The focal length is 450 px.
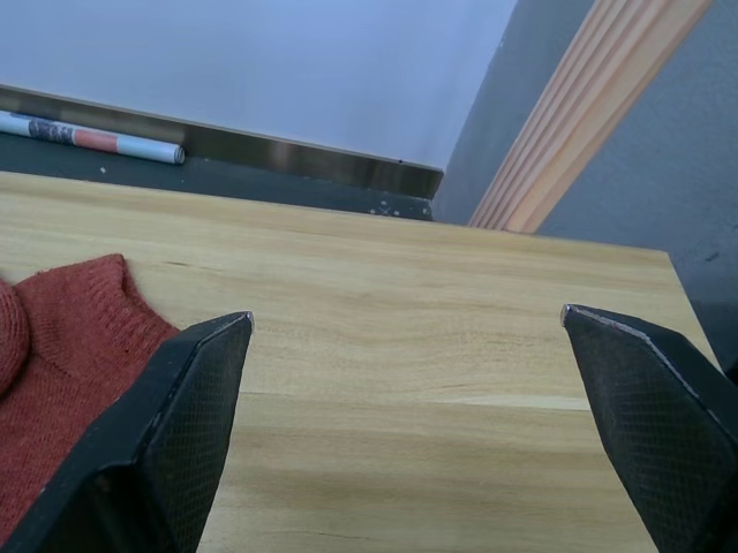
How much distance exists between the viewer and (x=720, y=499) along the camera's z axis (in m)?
0.059

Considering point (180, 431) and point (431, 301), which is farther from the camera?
point (431, 301)

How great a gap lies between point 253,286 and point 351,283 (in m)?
0.047

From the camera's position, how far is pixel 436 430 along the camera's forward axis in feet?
0.599

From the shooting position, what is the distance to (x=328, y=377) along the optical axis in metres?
0.192

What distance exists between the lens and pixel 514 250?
26.0 centimetres

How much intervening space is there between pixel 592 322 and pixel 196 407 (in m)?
0.078

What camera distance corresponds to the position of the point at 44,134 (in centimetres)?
94.2

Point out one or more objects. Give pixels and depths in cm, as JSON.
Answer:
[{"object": "red sock", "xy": [69, 358], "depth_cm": 17.4}]

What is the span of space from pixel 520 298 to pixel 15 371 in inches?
8.81

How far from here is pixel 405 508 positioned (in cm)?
16.3

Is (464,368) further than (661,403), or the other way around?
(464,368)

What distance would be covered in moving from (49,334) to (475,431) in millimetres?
176

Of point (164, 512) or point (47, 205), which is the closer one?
point (164, 512)

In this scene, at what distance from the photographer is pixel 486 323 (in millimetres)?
221

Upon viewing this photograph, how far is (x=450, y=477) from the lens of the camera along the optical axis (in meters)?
0.172

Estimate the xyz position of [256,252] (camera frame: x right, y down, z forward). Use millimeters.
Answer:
(-59, -10, 226)

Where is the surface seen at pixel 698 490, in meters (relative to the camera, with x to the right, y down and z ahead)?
(0.045, 0.030, 0.063)
